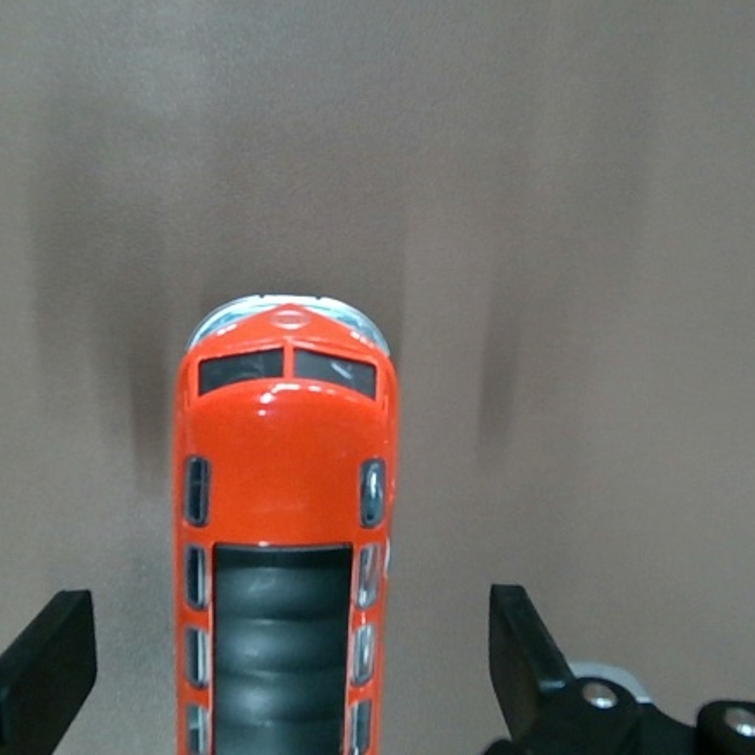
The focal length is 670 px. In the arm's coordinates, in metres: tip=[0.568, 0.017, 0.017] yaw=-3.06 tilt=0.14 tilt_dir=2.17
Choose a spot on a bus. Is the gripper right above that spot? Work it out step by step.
Bus: pixel (283, 533)
Spot straight below the gripper: (296, 601)
Gap right in the picture ~ -0.002 m
Gap up in the picture ~ 0.033 m
Picture right, in the arm's axes = (cos(yaw), sin(yaw)) = (cos(-3.06), sin(-3.06)) = (-0.997, -0.082)
Picture up, in the arm's axes = (-sin(yaw), cos(yaw)) = (0.082, -0.997)
Move = gap right * picture right + gap up * picture up = -0.002 * (-0.997, -0.082) + 0.033 * (0.082, -0.997) = (0.005, -0.033) m
New position = tip + move = (0.568, 0.017) + (0.005, -0.033) = (0.573, -0.016) m
Length of the move = sqrt(0.005**2 + (-0.033)**2) = 0.033 m
Lined up (within 0.02 m)? 0.033 >= 0.02, so no
